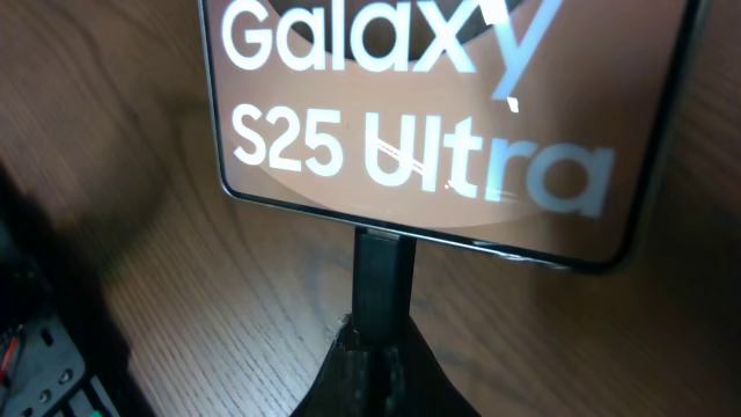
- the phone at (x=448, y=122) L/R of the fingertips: right
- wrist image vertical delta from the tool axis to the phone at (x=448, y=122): 5.9 centimeters up
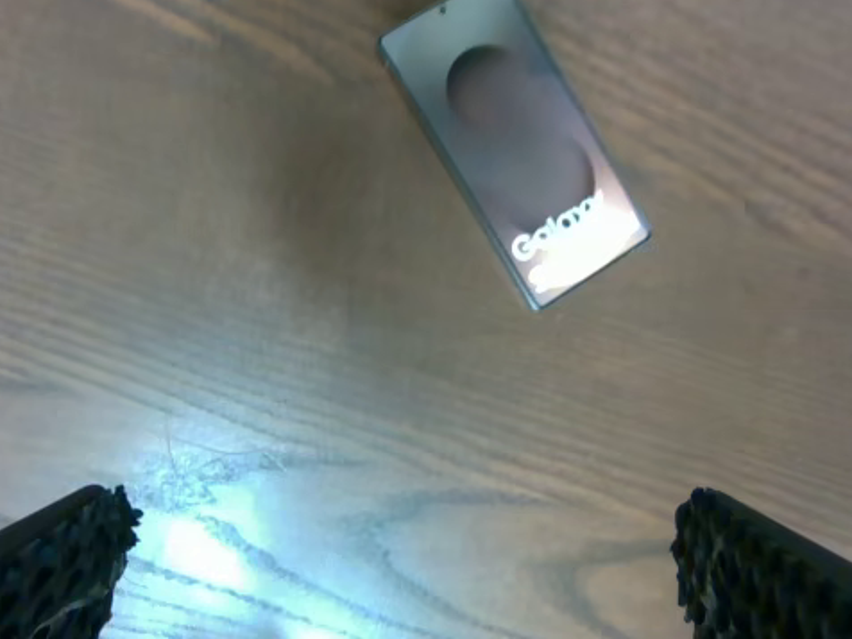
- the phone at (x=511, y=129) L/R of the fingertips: right
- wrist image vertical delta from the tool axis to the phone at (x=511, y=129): 2.7 centimeters up
